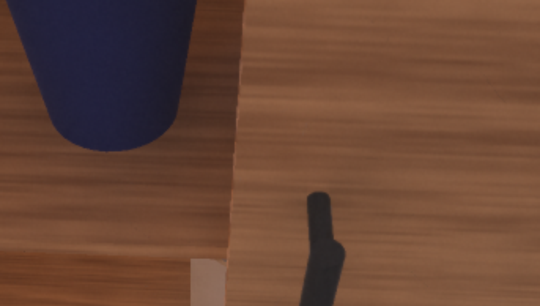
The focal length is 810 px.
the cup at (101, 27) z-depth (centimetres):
29.2
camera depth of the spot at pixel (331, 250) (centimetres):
25.0
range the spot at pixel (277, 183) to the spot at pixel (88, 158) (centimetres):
11.2
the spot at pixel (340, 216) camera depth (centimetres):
28.4
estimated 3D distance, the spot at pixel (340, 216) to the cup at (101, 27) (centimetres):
10.8
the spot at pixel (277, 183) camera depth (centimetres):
27.1
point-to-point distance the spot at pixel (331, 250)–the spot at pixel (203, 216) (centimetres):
9.3
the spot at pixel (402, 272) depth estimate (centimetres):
30.8
